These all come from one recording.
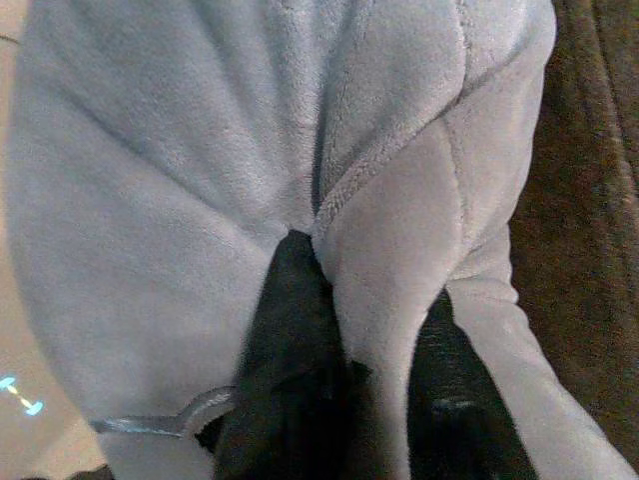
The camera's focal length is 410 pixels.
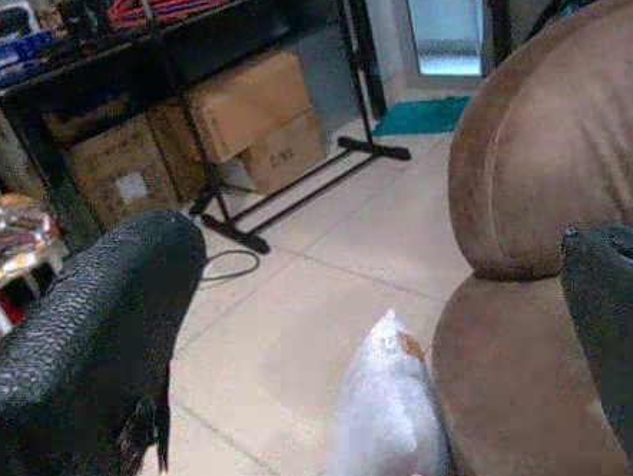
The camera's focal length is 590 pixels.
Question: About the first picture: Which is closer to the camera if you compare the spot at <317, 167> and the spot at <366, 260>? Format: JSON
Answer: {"value": "spot at <366, 260>"}

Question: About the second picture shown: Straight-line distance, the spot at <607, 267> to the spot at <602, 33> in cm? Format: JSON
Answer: {"value_cm": 81.9}

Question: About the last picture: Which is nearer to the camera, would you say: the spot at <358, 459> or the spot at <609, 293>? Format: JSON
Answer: {"value": "spot at <609, 293>"}

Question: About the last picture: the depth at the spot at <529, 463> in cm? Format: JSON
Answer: {"value_cm": 59.9}

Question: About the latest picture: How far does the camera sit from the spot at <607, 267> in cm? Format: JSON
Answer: {"value_cm": 8.5}

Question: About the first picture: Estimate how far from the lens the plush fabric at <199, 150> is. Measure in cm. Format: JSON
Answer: {"value_cm": 8.5}

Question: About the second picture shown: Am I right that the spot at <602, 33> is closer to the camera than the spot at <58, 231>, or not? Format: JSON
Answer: {"value": true}

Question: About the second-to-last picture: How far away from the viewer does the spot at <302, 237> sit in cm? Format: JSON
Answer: {"value_cm": 8.7}

